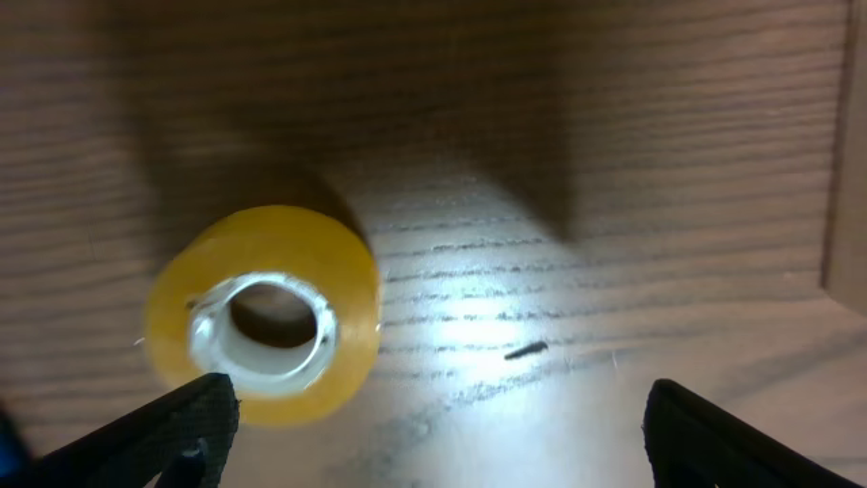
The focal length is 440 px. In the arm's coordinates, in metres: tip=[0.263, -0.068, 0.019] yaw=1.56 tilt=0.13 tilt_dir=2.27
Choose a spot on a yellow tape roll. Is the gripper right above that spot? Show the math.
Yellow tape roll: pixel (281, 246)
Where the gripper would land: (422, 317)
Error right in the picture ≈ -0.033 m
Error up in the picture ≈ 0.030 m
Picture right, in the arm's axes = (cos(yaw), sin(yaw)) = (cos(1.56), sin(1.56)) = (0.011, 1.000)
Picture up, in the arm's axes = (-sin(yaw), cos(yaw)) = (-1.000, 0.011)
Move = error right × picture right + error up × picture up = -0.033 × (0.011, 1.000) + 0.030 × (-1.000, 0.011) = (-0.030, -0.033) m
New position = tip + move = (0.263, -0.068) + (-0.030, -0.033) = (0.233, -0.101) m
Distance to move = √((-0.030)² + (-0.033)²) = 0.045 m
Lined up (within 0.02 m)? 0.045 ≥ 0.02, so no
